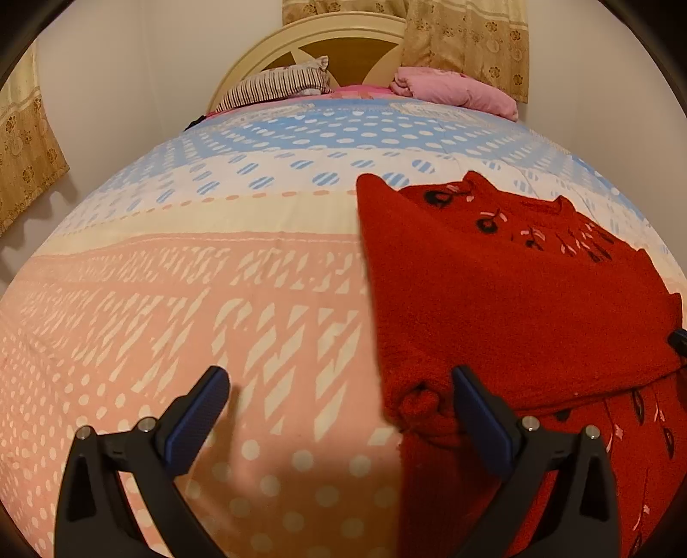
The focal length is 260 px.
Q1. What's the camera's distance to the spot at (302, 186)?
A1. 9.9 in

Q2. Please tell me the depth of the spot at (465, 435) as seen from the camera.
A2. 3.5 in

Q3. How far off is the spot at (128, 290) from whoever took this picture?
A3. 6.7 in

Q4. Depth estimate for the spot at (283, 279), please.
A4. 6.5 in

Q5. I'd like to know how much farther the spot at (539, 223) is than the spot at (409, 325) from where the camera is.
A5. 3.1 in

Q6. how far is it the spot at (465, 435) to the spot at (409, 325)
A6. 2.2 in

